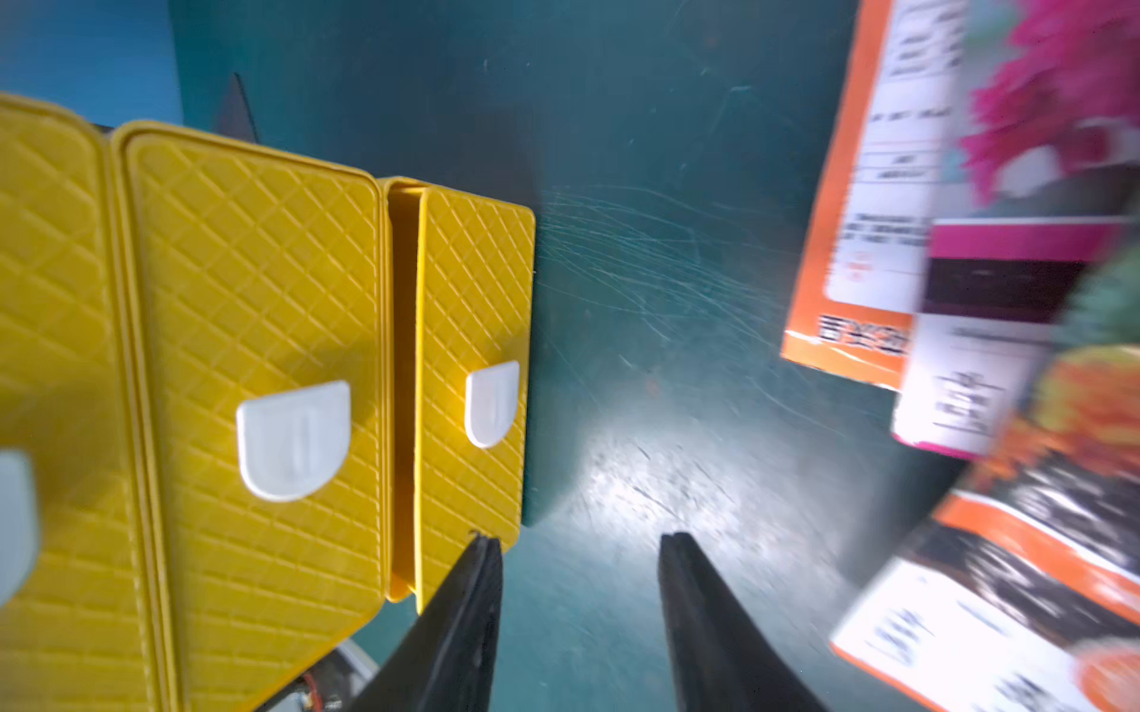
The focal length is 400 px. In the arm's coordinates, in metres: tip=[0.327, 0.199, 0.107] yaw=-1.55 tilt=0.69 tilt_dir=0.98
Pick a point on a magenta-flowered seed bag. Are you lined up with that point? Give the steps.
Magenta-flowered seed bag: pixel (912, 184)
Spot straight below the gripper: (708, 446)
Gap right in the image ≈ 0.064 m
Gap up in the image ≈ 0.096 m
Image right, in the arm's axes = (cos(yaw), sin(yaw)) = (cos(-1.55), sin(-1.55)) = (0.021, -1.000)
Image up, in the arm's axes = (-sin(yaw), cos(yaw)) = (1.000, 0.021)
Move = gap right * image right + gap up * image up = 0.064 * (0.021, -1.000) + 0.096 * (1.000, 0.021) = (0.097, -0.062) m
New position = tip + move = (0.327, 0.199) + (0.097, -0.062) = (0.424, 0.137) m
Length of the move = sqrt(0.097^2 + (-0.062)^2) = 0.115 m
Lined up (within 0.02 m)? 0.115 >= 0.02, so no
